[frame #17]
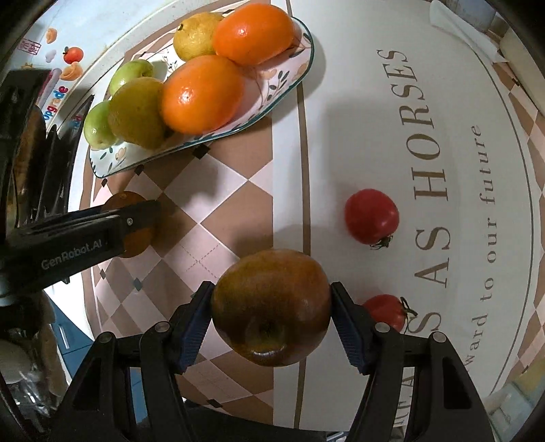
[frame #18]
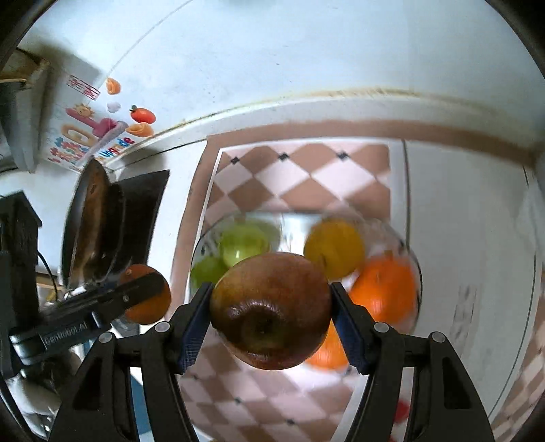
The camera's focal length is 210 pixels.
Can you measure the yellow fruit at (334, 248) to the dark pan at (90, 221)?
The vector from the yellow fruit at (334, 248) to the dark pan at (90, 221) has a length of 378 mm.
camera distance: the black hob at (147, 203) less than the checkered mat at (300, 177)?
No
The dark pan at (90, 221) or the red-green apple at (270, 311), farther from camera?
Looking at the dark pan at (90, 221) and the red-green apple at (270, 311), the one further back is the dark pan.
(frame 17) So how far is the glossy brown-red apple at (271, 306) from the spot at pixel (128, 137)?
As the crow flies, the glossy brown-red apple at (271, 306) to the spot at pixel (128, 137) is 164 mm.
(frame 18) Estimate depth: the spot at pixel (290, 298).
The distance from the camera to the spot at pixel (290, 298) is 80 mm.
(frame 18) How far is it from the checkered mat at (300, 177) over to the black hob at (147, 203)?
A string stretched from the checkered mat at (300, 177) to the black hob at (147, 203) would measure 336 mm.
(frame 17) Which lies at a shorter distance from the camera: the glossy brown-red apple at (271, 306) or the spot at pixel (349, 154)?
Between the spot at pixel (349, 154) and the glossy brown-red apple at (271, 306), the nearer to the camera turns out to be the glossy brown-red apple at (271, 306).
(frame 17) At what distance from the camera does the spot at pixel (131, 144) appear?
The estimated depth of the spot at pixel (131, 144) from the camera is 178 mm.
